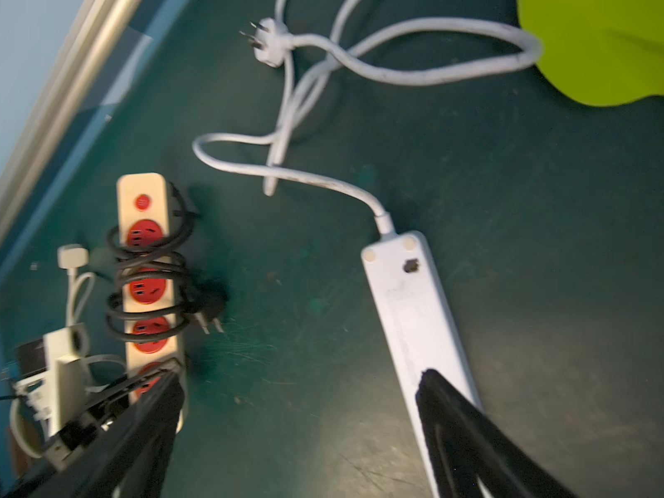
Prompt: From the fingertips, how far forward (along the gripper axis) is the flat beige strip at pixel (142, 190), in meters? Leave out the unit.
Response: 0.201

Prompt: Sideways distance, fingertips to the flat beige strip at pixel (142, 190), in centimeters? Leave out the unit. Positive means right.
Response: -15.1

